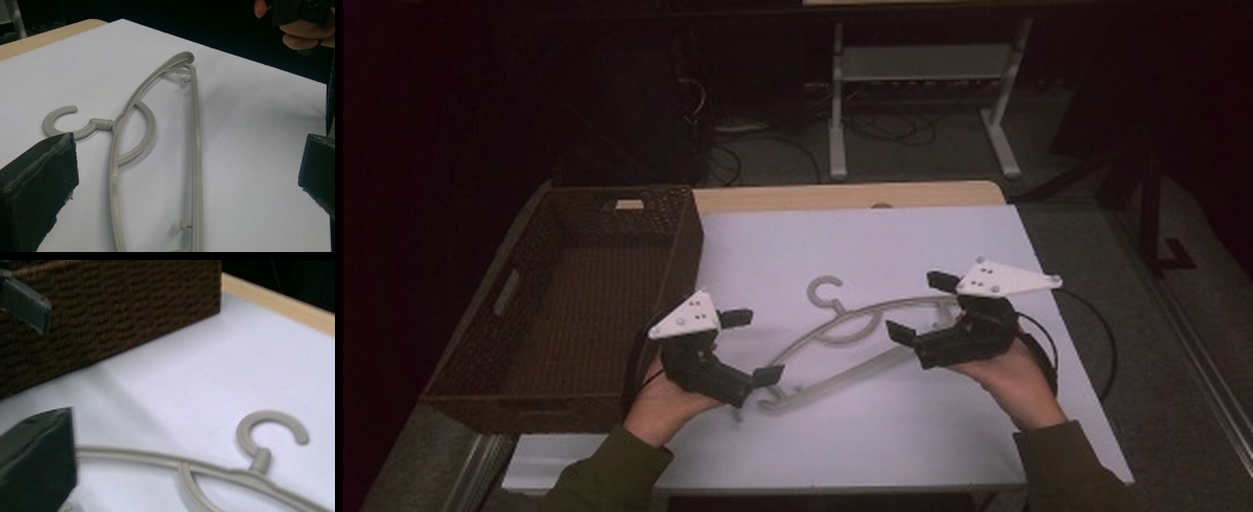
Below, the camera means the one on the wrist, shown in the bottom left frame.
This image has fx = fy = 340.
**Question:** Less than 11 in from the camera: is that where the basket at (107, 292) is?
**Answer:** No

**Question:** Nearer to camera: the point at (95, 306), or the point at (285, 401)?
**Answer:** point at (285, 401)

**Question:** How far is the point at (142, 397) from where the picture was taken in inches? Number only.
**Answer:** 14.8

